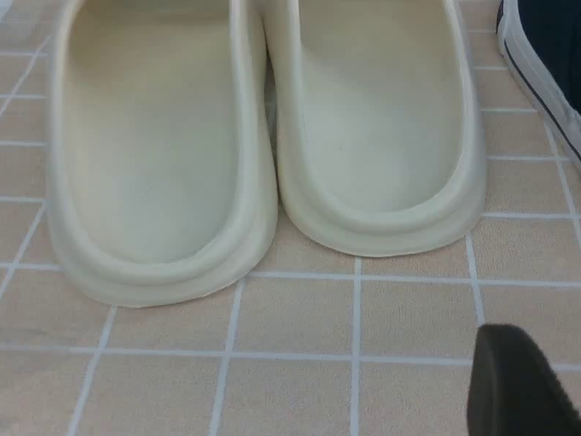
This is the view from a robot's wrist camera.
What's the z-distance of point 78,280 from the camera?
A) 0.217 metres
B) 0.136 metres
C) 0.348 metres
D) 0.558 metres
C) 0.348 metres
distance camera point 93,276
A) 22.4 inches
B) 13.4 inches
B) 13.4 inches
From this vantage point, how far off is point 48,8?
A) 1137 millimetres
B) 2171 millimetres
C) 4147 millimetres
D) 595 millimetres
D) 595 millimetres
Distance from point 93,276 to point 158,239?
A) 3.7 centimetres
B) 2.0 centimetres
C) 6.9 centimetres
A) 3.7 centimetres
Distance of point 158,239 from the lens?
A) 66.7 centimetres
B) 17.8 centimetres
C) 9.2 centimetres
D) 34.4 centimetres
D) 34.4 centimetres
